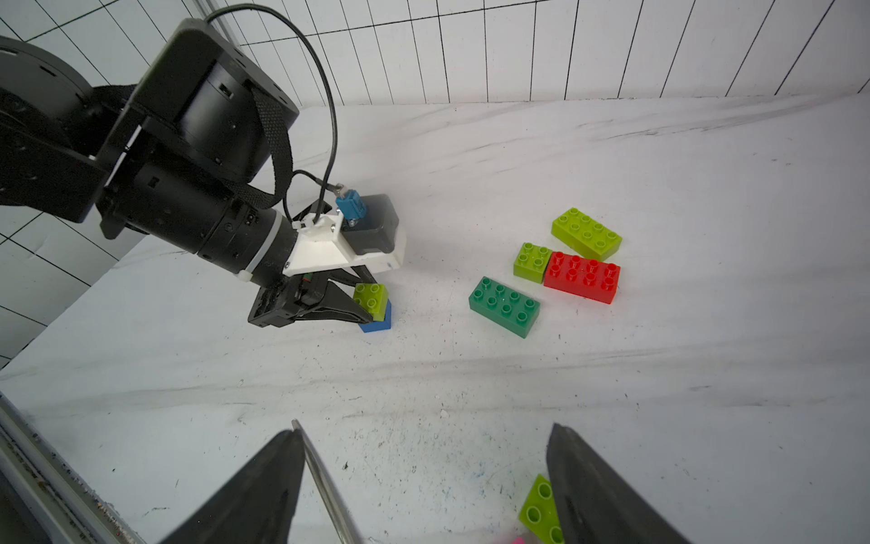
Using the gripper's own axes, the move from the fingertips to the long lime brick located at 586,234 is 0.175 metres to the right, 0.026 metres down and 0.251 metres forward.
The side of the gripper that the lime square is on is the right.
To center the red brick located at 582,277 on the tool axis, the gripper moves 0.157 metres to the right and 0.053 metres down.
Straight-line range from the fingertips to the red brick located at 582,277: 0.266 metres.
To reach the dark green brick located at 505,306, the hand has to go right.
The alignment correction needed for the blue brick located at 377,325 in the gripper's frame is 0.053 metres to the left and 0.109 metres down.
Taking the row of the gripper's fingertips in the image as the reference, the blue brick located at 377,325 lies above it.
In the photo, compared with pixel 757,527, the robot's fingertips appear higher.
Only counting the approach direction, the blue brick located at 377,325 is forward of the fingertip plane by 0.210 metres.
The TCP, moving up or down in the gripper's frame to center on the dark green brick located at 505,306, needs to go 0.076 metres down.
